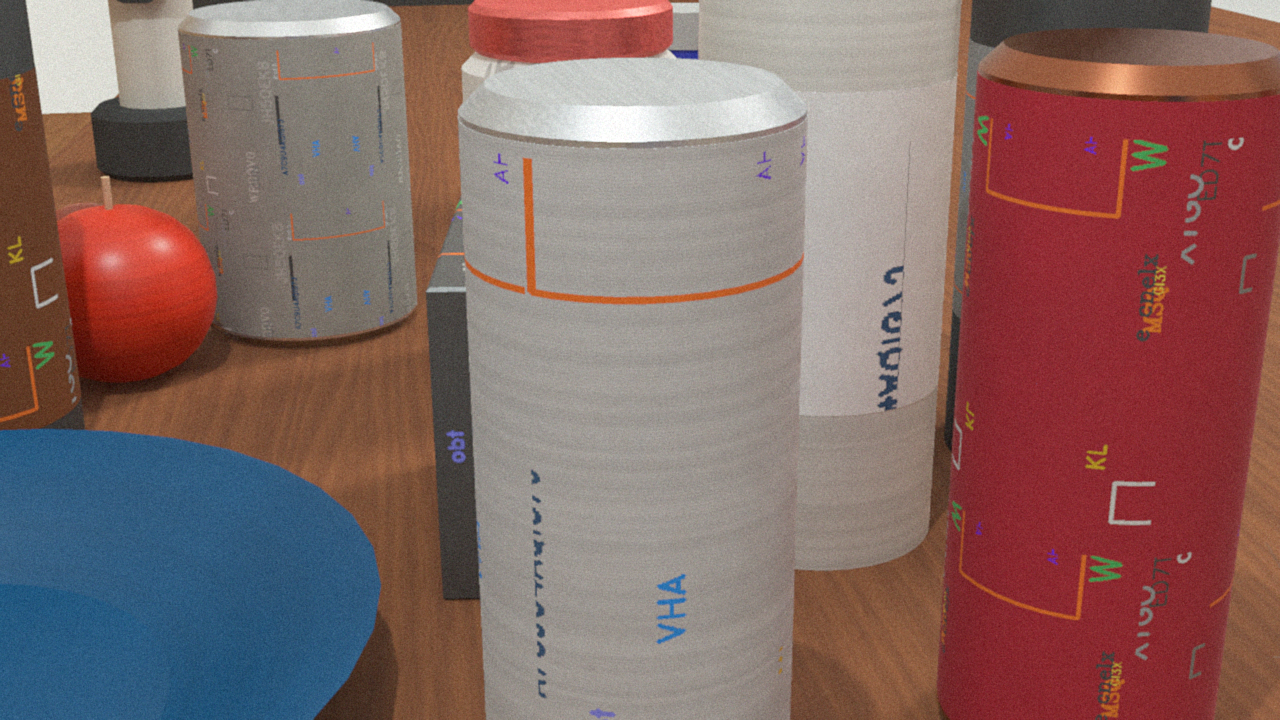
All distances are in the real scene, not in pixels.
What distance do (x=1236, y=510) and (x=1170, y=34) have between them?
8.6 cm

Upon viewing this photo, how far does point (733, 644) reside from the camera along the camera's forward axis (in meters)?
0.241

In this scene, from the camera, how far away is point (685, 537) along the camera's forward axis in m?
0.230

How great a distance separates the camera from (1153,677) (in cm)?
27.5

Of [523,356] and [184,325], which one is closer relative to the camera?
[523,356]

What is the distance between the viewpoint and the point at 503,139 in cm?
21.6

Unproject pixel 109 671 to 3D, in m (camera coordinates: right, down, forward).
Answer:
(-0.111, 0.065, 0.321)

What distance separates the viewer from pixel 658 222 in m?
0.213

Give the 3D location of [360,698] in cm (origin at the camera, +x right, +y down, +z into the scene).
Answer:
(-5.8, 7.0, 31.8)

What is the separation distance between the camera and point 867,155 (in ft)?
1.103

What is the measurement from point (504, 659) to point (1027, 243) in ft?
0.363

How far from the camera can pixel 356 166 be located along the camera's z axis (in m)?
0.511

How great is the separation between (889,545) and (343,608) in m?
0.136

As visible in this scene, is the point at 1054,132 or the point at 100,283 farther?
the point at 100,283

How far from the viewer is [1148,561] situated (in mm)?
267

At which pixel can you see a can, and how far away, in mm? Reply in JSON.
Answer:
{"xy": [1107, 371], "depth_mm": 256}

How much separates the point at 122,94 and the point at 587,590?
2.016 ft

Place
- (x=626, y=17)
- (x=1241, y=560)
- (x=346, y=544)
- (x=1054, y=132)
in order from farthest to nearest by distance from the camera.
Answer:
(x=626, y=17) > (x=1241, y=560) > (x=346, y=544) > (x=1054, y=132)
